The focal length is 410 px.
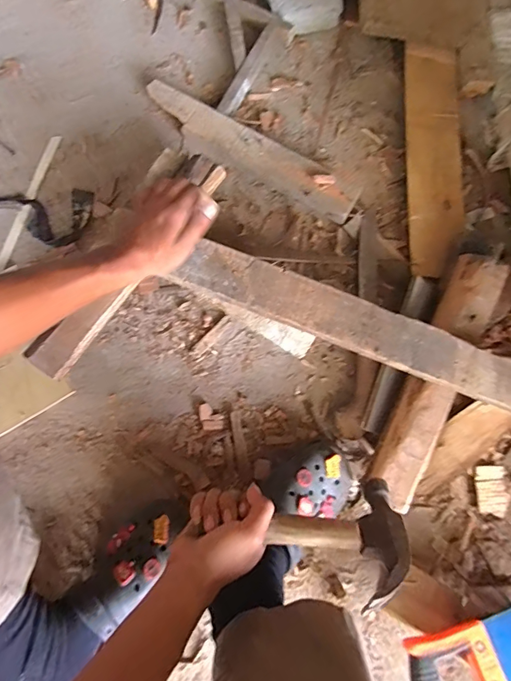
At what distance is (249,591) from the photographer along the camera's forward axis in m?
0.519

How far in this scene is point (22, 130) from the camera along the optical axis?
0.665 metres

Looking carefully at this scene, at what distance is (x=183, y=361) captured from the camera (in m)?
0.644

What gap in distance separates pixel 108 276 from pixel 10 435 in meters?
0.356

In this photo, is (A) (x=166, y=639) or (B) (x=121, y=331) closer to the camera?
(A) (x=166, y=639)

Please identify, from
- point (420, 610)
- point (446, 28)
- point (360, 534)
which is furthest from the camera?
point (446, 28)

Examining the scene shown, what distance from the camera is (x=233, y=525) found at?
0.432 meters

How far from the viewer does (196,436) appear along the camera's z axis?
24.99 inches

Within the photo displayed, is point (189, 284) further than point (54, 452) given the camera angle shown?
No

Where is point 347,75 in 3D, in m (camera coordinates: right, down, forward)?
(0.166, -0.488, 0.688)

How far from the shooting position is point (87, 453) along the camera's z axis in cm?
63.1

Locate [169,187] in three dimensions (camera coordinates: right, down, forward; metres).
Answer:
(-0.103, -0.187, 0.466)

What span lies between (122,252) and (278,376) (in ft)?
1.037

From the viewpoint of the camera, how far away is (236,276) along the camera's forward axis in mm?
518

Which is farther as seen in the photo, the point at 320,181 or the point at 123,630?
the point at 320,181

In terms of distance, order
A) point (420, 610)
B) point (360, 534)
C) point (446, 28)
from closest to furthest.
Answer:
point (360, 534)
point (420, 610)
point (446, 28)

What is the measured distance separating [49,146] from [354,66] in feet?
1.838

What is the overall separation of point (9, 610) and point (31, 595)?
0.030 meters

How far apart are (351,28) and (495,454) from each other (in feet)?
2.510

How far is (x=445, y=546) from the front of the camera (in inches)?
24.79

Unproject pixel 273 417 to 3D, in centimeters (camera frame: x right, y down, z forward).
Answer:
(2.5, 10.7, 64.1)

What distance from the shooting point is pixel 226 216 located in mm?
660

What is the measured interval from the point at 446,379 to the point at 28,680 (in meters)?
0.575
